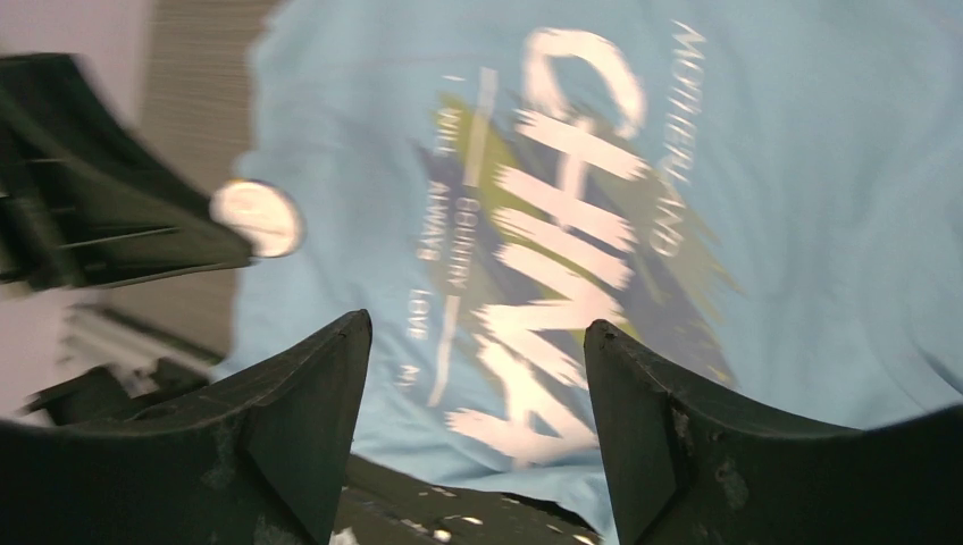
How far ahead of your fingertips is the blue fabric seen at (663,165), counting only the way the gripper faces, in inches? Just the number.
7.6

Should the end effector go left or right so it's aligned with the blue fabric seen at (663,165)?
right

